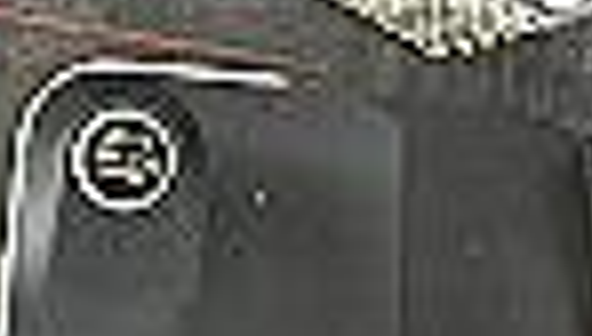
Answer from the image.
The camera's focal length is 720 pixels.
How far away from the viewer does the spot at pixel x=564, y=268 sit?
54.0 cm
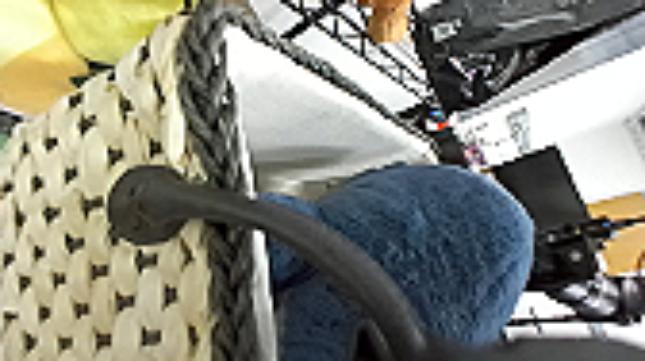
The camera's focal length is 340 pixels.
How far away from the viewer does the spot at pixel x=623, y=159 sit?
334.3 cm
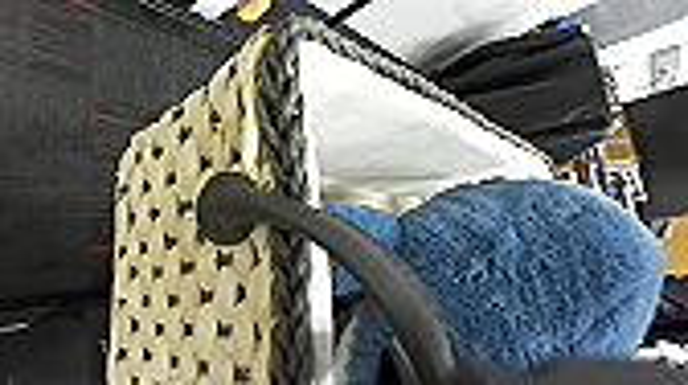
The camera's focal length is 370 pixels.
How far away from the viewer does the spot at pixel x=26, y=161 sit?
78.0 cm
